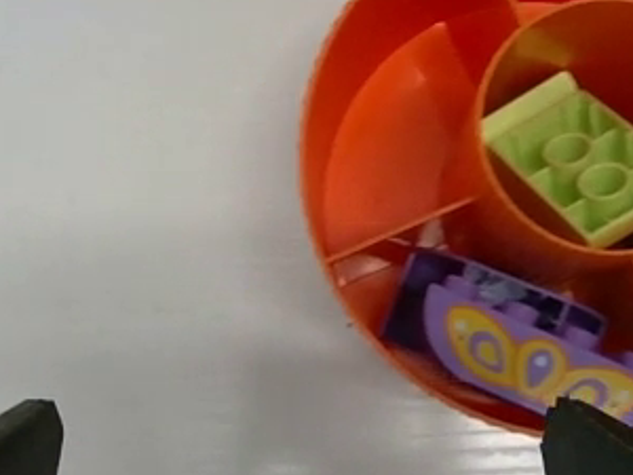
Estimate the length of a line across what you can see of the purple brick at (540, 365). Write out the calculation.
True size ≈ 1.9 cm
Edge pixels: (529, 407), (550, 332)
Size in pixels = √((550 - 529)² + (407 - 332)²) = 78 px
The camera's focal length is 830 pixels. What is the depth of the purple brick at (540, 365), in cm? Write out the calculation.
Depth = focal length · true size / size in pixels = 830 · 1.9 / 78 = 20.2 cm
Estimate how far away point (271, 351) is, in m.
0.31
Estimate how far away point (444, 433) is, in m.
0.30
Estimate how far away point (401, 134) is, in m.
0.29
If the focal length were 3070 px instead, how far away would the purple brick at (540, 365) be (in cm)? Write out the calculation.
Depth = focal length · true size / size in pixels = 3070 · 1.9 / 78 = 74.8 cm
